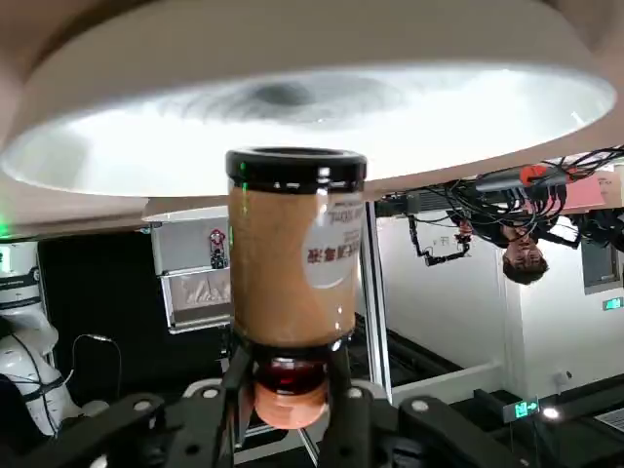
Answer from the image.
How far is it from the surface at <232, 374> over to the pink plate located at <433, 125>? not in view
